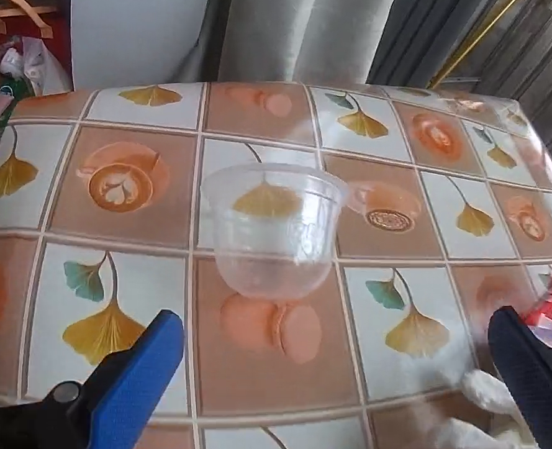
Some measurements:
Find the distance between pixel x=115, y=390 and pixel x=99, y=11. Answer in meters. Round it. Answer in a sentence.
The vector from pixel x=115, y=390 to pixel x=99, y=11 has a length of 0.76 m.
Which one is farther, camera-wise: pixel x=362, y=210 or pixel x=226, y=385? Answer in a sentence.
Between pixel x=362, y=210 and pixel x=226, y=385, the greater distance from the camera belongs to pixel x=362, y=210.
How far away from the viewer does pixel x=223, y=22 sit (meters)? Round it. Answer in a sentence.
Pixel x=223, y=22 has a depth from the camera of 0.64 m.
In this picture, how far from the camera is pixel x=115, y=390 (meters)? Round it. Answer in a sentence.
Pixel x=115, y=390 is at a depth of 0.08 m.
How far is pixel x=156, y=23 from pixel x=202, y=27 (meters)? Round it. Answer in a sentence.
The real-world distance between pixel x=156, y=23 and pixel x=202, y=27 is approximately 0.09 m.
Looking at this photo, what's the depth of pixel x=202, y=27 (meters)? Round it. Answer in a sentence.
From where the picture was taken, pixel x=202, y=27 is about 0.65 m away.
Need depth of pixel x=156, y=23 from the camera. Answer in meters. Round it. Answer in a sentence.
From the lens, pixel x=156, y=23 is about 0.64 m away.
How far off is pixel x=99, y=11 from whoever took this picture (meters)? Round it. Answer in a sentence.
The distance from the camera to pixel x=99, y=11 is 0.60 m.
